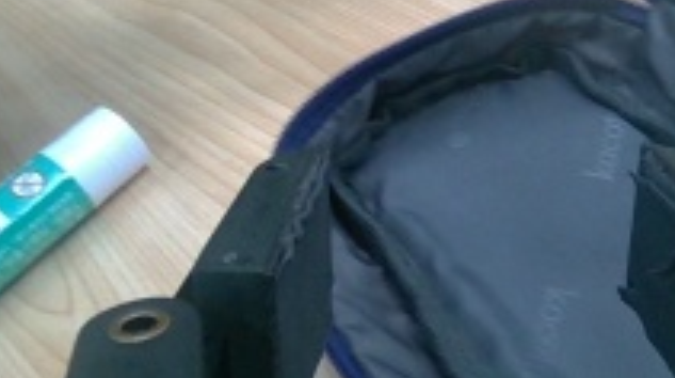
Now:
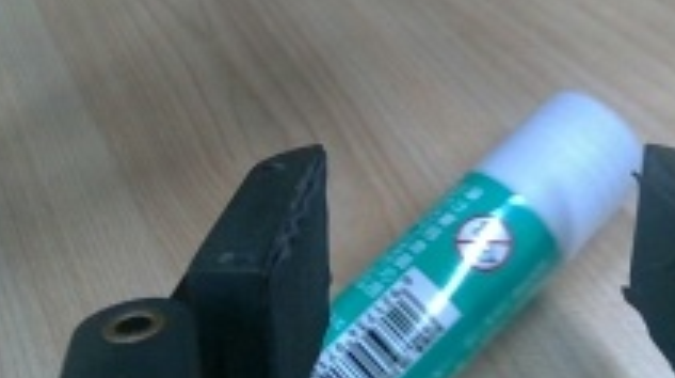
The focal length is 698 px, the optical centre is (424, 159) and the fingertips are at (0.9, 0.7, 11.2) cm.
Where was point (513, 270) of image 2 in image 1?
[46, 197]
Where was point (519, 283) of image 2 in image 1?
[52, 204]
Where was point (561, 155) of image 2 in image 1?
[89, 141]
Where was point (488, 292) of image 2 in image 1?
[29, 209]
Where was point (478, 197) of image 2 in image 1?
[30, 164]
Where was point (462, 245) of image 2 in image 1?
[15, 187]
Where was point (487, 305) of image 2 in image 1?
[30, 216]
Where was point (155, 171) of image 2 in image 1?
out of view
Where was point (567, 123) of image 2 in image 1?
[97, 124]
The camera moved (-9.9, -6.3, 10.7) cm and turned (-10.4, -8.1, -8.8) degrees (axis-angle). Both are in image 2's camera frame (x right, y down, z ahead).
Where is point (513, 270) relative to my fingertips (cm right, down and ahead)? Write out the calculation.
In image 1: (46, 197)
Lens distortion: small
With the camera's turn undone = (46, 197) rotated by (10.4, 8.1, 8.8) degrees = (169, 23)
Shift in x = 169 − 513 = -344 px
Pixels from centre = 169 − 424 = -255 px
Depth = (focal length × move right − pixels from centre × move ahead) ÷ shift = (698 × (-9.9) − (-255) × 10.7) ÷ (-344) = (-6910.2 − (-2728.5)) ÷ (-344) = -4181.7 ÷ (-344) = 12.2 cm
Right of the camera = (x − centre x) × depth ÷ focal length = (513 − 424) × 12.2 ÷ 698 = 1.6 cm
Down from the camera = (y − centre y) × depth ÷ focal length = (270 − 159) × 12.2 ÷ 698 = 1.9 cm
Offset = (right, down, depth) − fingertips = (1.6, 1.9, 12.2) − (0.9, 0.7, 11.2) = (0.7, 1.2, 1.0) cm
Between the fingers? maybe
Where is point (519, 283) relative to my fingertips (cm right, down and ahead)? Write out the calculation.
In image 1: (52, 204)
Lens distortion: small
With the camera's turn undone = (52, 204) rotated by (10.4, 8.1, 8.8) degrees = (174, 31)
Shift in x = 174 − 519 = -345 px
Pixels from centre = 174 − 424 = -250 px
Depth = (focal length × move right − pixels from centre × move ahead) ÷ shift = (698 × (-9.9) − (-250) × 10.7) ÷ (-345) = (-6910.2 − (-2675)) ÷ (-345) = -4235.2 ÷ (-345) = 12.3 cm
Right of the camera = (x − centre x) × depth ÷ focal length = (519 − 424) × 12.3 ÷ 698 = 1.7 cm
Down from the camera = (y − centre y) × depth ÷ focal length = (283 − 159) × 12.3 ÷ 698 = 2.2 cm
Offset = (right, down, depth) − fingertips = (1.7, 2.2, 12.3) − (0.9, 0.7, 11.2) = (0.8, 1.5, 1.1) cm
Between the fingers? maybe
